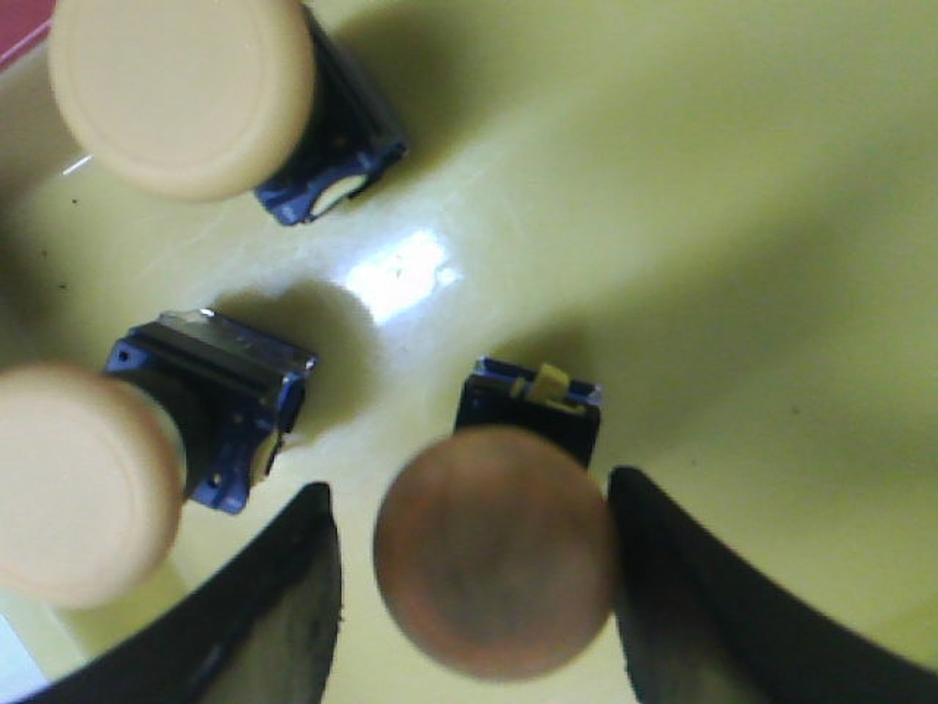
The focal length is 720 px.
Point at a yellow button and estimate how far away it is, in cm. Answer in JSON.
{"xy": [186, 94], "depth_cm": 10.8}
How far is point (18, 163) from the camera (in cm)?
18.2
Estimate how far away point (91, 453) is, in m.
0.117
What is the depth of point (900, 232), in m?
0.167
